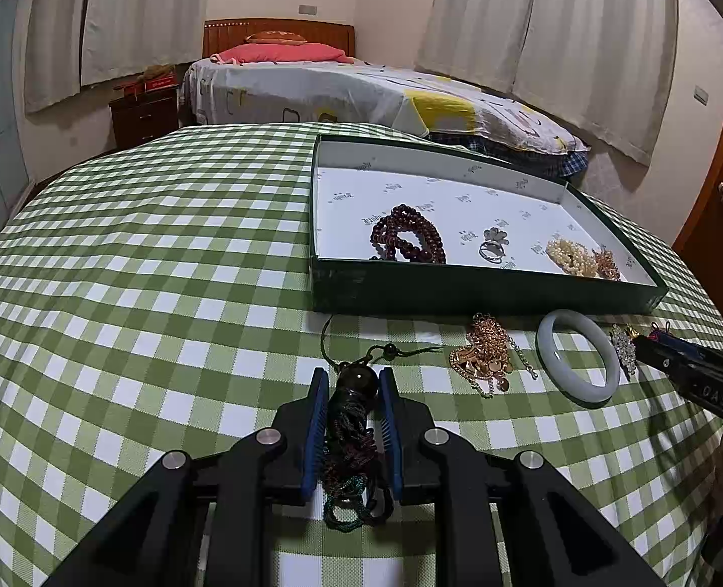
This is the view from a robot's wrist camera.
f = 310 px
The nightstand at (145, 113) and the green-and-white checked cloth at (153, 279) differ in depth, and the closer of them is the green-and-white checked cloth.
In this image, the depth of the bed at (354, 87) is roughly 57 cm.
Comparing pixel (464, 161) with the green tray at (480, 291), the nearer to the camera is the green tray at (480, 291).
From the camera's viewpoint, the closer of pixel (198, 483) and pixel (215, 297) is pixel (198, 483).
In camera coordinates, pixel (295, 39) has a depth of 161 cm.
Relative to pixel (336, 215), pixel (301, 131) is further back by 16 cm.
distance from the green-and-white checked cloth at (153, 279) to the bed at (354, 87) is roughly 61 cm
